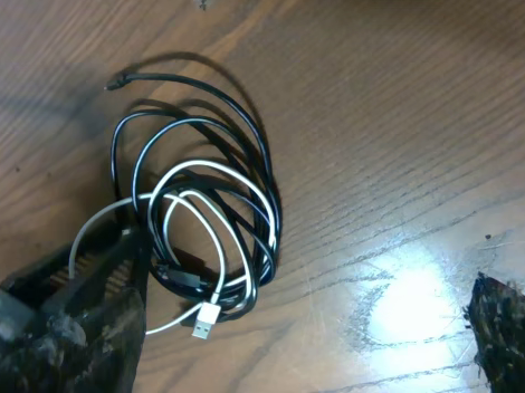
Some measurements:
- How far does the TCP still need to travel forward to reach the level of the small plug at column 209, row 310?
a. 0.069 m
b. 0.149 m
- b.
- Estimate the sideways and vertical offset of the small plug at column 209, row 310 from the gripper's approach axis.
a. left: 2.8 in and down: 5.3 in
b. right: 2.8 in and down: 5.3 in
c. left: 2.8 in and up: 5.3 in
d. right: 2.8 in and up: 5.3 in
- a.
